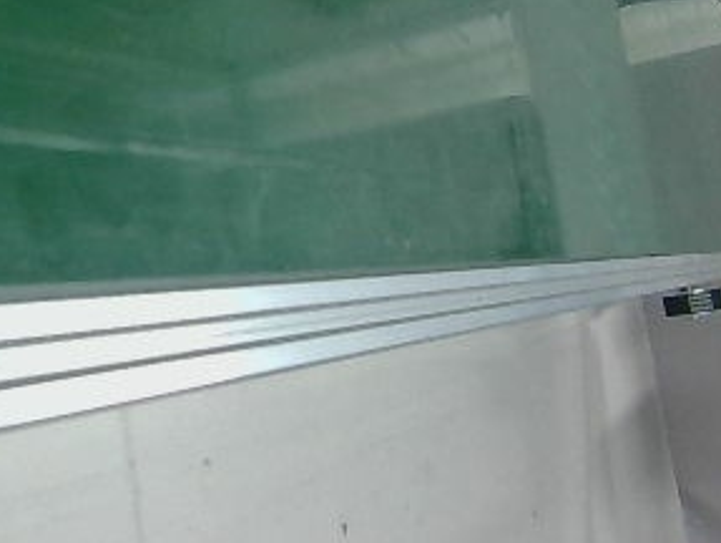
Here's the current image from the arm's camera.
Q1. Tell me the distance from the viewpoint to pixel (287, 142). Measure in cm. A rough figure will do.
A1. approximately 26 centimetres

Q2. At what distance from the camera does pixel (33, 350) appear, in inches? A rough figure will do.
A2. approximately 7 inches

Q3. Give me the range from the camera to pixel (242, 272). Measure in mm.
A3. approximately 230 millimetres

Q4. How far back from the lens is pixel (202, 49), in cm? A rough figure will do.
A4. approximately 23 centimetres

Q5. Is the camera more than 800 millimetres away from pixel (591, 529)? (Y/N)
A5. Y

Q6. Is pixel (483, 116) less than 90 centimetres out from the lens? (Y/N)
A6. Y

